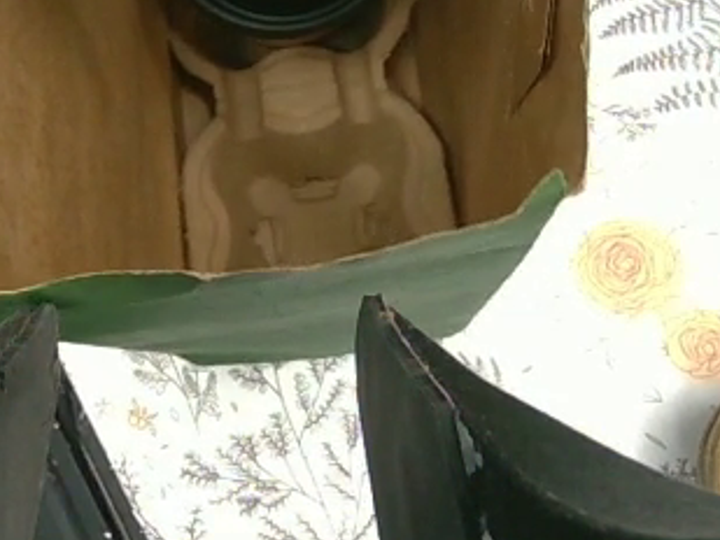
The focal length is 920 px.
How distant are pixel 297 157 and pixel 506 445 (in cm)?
28.2

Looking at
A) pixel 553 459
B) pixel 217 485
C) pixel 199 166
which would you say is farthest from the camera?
pixel 217 485

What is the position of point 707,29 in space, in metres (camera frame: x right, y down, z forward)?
(0.148, -0.104, 0.413)

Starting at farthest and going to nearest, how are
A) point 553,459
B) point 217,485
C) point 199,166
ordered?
point 217,485
point 199,166
point 553,459

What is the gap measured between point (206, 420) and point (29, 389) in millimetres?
289

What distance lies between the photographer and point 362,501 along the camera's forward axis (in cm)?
39.4

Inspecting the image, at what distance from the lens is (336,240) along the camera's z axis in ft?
1.19

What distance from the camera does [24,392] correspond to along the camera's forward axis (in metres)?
0.12

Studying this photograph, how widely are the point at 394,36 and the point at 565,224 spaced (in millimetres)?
110

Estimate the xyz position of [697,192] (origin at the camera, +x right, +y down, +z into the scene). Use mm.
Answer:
(139, -33, 404)

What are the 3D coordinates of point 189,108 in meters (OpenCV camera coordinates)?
(-0.069, -0.066, 0.364)

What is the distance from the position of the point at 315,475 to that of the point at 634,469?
318mm

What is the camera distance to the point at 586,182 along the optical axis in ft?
1.34

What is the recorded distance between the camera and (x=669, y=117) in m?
0.41

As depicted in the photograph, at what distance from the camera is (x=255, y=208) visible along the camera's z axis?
0.36m

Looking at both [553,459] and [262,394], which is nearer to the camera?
[553,459]

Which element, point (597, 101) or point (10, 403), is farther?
point (597, 101)

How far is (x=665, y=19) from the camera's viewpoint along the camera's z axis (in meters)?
0.41

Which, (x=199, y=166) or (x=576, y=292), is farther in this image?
(x=576, y=292)

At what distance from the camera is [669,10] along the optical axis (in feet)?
1.36

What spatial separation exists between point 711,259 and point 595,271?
4.6cm

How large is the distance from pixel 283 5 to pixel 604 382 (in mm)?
202

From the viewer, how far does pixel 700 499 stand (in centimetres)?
8.0
